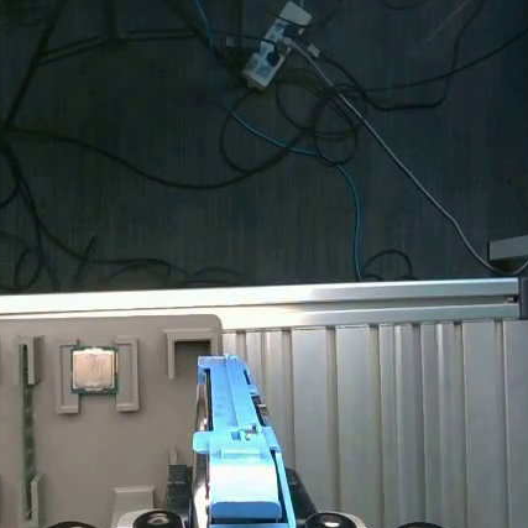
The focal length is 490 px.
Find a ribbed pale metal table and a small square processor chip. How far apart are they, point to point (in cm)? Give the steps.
Ribbed pale metal table: at (404, 407), depth ~ 43.1 cm
Small square processor chip: at (94, 369), depth ~ 38.9 cm
Difference in the image plane ~ 26.8 cm
Depth difference = 43.1 - 38.9 = 4.2 cm
Straight-line distance = sqrt(difference in the image plane**2 + depth difference**2) = sqrt(26.8**2 + 4.2**2) = 27.1 cm
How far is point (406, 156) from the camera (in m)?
1.301
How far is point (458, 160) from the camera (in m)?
1.315
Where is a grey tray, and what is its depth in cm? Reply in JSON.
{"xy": [97, 481], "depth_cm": 39.7}
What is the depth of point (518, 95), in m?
1.329
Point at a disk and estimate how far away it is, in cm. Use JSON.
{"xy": [224, 402], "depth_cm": 17.0}
